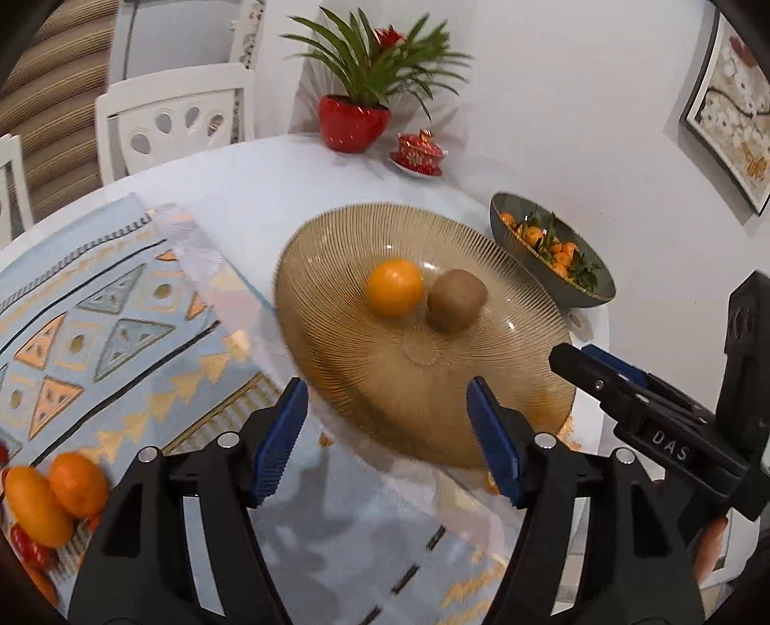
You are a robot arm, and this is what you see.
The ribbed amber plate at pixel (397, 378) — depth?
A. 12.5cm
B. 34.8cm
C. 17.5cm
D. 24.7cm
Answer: D. 24.7cm
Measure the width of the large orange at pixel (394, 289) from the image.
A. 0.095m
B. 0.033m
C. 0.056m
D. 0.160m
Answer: C. 0.056m
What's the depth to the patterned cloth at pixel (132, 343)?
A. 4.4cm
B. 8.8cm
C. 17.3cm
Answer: C. 17.3cm
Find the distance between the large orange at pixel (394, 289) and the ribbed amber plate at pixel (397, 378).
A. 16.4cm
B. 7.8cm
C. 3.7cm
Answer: B. 7.8cm
